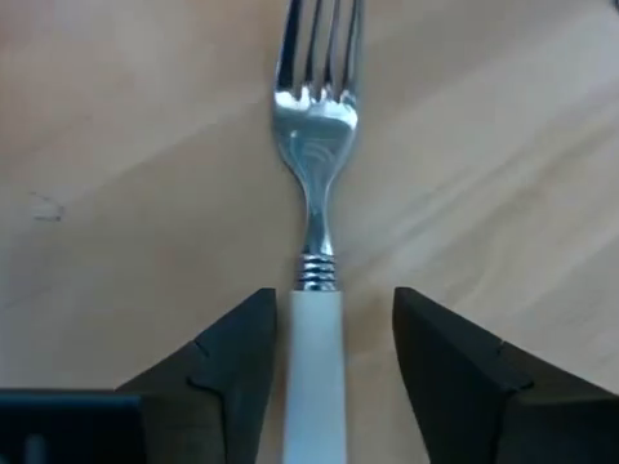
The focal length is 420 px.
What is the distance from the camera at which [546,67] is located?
13.5cm

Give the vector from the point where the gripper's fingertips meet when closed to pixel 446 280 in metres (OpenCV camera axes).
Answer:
(0.031, -0.006, 0.010)

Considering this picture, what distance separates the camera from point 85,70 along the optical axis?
10.6 centimetres

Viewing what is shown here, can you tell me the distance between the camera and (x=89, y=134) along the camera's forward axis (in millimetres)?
105

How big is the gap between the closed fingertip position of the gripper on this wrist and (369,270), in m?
0.014

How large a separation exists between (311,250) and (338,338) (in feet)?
0.078

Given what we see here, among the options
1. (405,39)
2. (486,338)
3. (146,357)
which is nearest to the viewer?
(486,338)

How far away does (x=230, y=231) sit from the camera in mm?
109

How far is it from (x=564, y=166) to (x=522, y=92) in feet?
0.088

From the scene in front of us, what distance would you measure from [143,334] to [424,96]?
10.2 centimetres

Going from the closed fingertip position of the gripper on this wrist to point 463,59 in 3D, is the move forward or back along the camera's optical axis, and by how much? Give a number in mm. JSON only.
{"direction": "forward", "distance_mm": 19}

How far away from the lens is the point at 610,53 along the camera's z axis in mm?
140

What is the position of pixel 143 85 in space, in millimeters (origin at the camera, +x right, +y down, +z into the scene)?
(-44, -38, 109)

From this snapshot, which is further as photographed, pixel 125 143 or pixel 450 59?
pixel 450 59

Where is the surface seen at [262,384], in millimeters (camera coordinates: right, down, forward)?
(-10, 31, 84)

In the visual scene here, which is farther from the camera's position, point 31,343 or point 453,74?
point 453,74

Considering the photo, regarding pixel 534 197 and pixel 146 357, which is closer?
pixel 146 357

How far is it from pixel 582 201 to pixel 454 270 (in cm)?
5.0

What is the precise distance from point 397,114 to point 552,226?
0.192 ft

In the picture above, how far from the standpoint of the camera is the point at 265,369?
0.282 feet

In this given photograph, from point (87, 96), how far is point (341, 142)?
2.65 inches

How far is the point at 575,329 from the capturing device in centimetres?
12.5

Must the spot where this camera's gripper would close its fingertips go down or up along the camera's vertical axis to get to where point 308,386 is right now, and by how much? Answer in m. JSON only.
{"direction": "down", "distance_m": 0.019}

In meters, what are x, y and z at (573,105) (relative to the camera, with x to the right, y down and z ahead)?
(0.085, -0.041, 0.135)

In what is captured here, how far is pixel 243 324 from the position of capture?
80 millimetres

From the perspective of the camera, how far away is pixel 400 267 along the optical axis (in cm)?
11.7

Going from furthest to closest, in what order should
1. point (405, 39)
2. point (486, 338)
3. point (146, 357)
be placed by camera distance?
point (405, 39) → point (146, 357) → point (486, 338)
